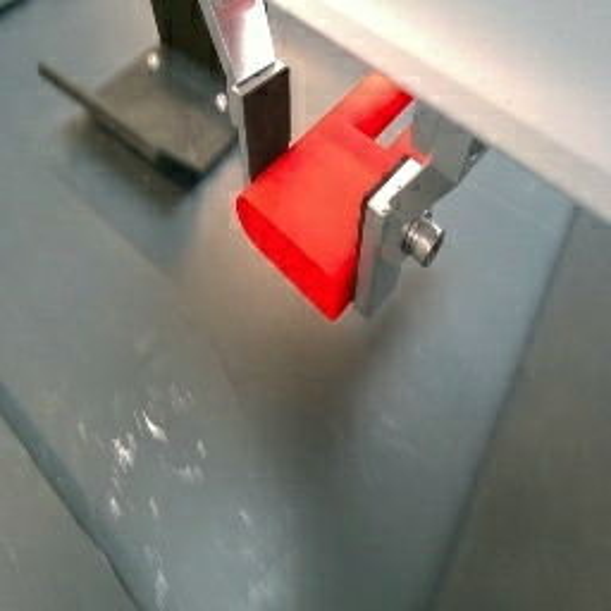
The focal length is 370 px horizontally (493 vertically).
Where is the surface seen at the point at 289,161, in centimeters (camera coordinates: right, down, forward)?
(-0.3, -4.3, 14.9)

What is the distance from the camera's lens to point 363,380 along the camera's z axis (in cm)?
18.6

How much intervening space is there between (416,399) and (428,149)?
10.3 cm

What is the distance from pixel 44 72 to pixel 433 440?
29.6 cm

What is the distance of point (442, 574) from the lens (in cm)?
14.8

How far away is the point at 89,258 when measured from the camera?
0.224 m

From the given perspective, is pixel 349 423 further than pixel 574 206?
No

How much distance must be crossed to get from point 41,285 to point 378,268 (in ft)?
0.660

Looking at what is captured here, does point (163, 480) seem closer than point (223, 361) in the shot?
Yes

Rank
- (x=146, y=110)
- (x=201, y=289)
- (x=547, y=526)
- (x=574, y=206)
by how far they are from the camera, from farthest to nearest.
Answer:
1. (x=146, y=110)
2. (x=574, y=206)
3. (x=201, y=289)
4. (x=547, y=526)

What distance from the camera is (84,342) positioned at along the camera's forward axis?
0.653 feet

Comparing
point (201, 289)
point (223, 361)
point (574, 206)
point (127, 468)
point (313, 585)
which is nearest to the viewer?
point (313, 585)

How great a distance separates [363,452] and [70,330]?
0.163 metres

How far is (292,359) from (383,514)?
2.73 inches

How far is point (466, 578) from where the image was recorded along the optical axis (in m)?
0.134

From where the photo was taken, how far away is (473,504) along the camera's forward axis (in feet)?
0.493

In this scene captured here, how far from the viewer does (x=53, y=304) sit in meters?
0.210

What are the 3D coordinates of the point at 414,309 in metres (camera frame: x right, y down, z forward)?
(0.063, 0.001, 0.203)

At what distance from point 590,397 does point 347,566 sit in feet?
0.355

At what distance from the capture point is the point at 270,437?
17.4 centimetres

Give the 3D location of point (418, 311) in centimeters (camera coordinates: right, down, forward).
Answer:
(6.6, 0.2, 20.3)

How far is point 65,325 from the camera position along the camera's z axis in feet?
0.669

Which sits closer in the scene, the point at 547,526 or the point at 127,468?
the point at 547,526
